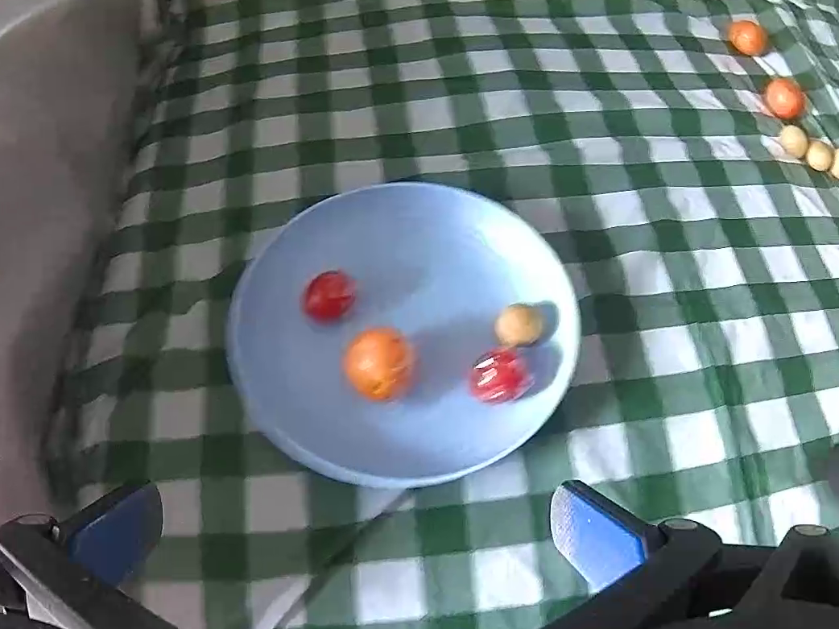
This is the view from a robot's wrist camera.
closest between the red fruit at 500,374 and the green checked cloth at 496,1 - The red fruit.
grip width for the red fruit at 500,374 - 0.032 m.
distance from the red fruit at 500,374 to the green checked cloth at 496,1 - 0.402 m.
